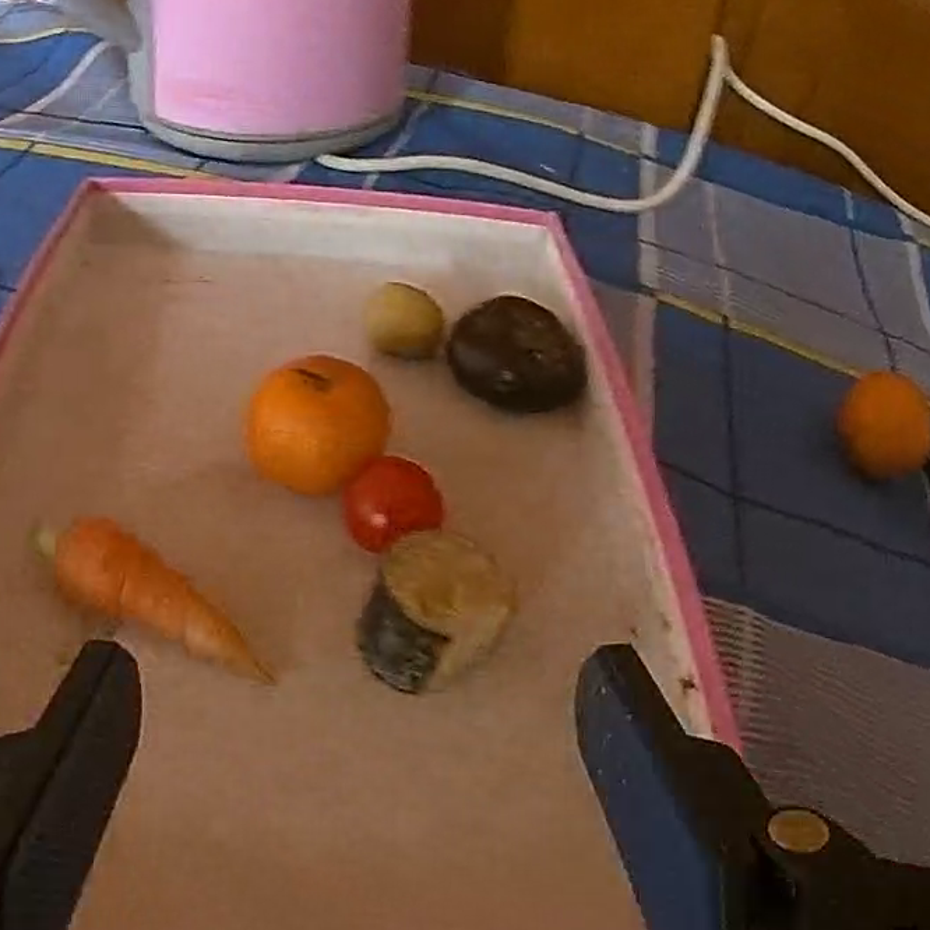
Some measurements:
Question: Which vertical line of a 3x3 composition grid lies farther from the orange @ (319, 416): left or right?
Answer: right

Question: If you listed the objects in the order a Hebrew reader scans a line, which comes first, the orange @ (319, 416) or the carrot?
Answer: the orange

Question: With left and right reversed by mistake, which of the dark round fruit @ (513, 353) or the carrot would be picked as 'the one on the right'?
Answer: the carrot

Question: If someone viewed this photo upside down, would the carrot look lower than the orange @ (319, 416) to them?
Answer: no

